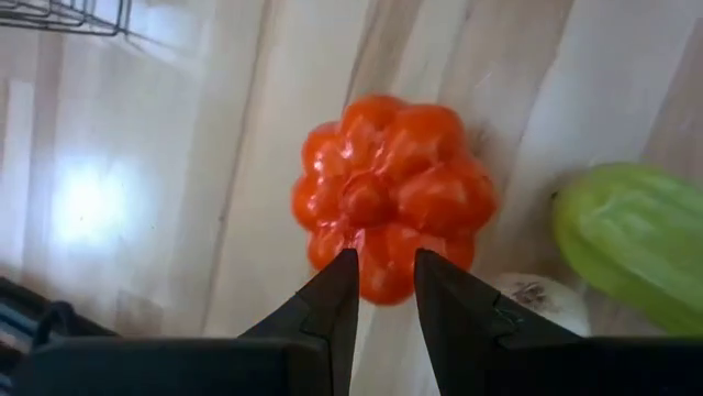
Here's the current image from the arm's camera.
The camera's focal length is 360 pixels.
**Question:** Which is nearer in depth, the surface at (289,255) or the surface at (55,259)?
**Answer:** The surface at (289,255).

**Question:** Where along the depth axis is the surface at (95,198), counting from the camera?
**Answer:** About 23.5 cm.

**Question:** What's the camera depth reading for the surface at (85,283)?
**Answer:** About 24.7 cm.

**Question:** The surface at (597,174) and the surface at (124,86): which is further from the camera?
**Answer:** The surface at (124,86).

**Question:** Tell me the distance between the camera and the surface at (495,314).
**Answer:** About 6.6 cm.

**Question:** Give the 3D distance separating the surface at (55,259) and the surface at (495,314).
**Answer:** About 30.5 cm.

